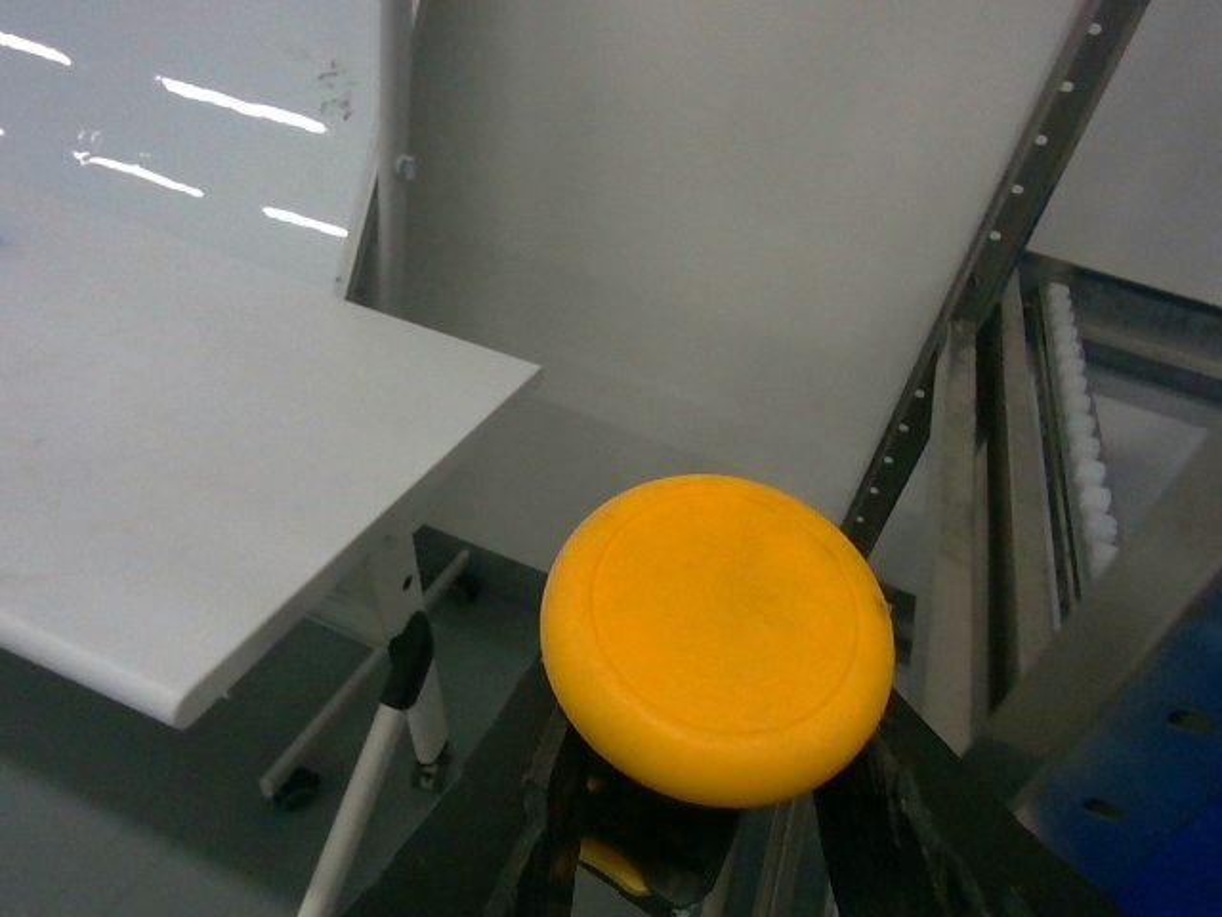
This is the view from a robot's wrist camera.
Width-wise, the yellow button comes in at 3.5cm.
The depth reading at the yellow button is 7.4cm.
